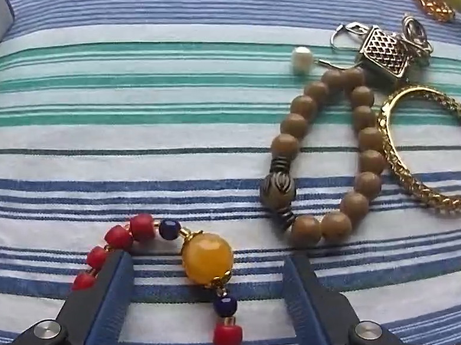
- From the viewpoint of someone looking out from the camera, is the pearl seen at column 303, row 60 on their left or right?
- Right
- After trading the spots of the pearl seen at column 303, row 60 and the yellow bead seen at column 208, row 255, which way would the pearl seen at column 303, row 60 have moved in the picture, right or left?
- Left
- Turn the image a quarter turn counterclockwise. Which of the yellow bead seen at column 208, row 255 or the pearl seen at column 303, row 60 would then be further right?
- The yellow bead
